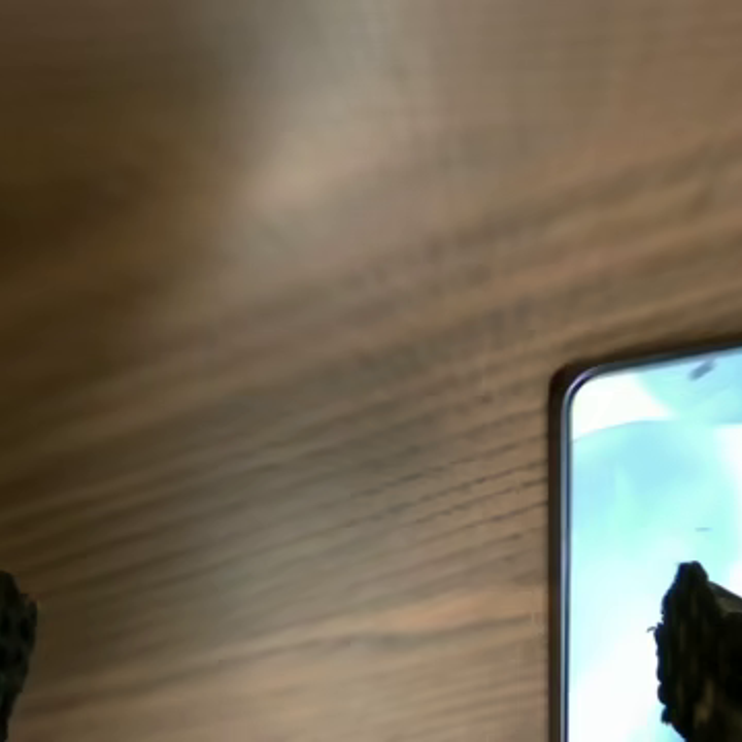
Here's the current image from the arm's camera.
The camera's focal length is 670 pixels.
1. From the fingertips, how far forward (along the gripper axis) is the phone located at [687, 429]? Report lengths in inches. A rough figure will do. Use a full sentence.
The approach depth from the fingertips to the phone located at [687, 429] is about 3 inches.
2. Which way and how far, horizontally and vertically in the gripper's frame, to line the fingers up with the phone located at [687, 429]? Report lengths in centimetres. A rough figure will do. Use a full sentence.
The in-plane displacement from the gripper axis to the phone located at [687, 429] amounts to 9 centimetres right and 2 centimetres down.
